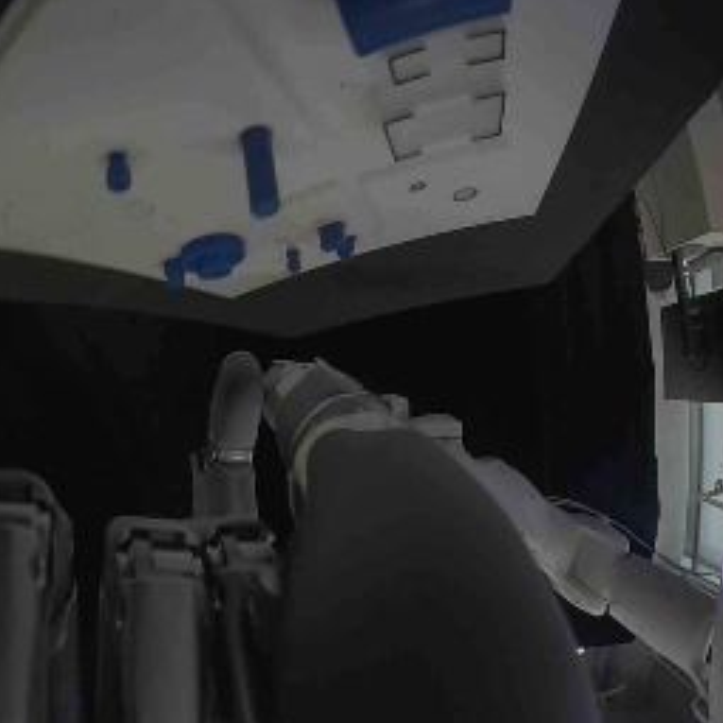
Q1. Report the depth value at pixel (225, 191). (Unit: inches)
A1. 9.9

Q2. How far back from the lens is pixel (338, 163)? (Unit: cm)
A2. 26.6

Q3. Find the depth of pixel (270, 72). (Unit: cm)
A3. 16.5

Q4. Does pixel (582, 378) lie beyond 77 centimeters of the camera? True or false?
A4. True.

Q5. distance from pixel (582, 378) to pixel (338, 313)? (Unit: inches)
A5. 42.4

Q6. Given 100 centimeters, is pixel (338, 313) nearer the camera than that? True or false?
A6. True.

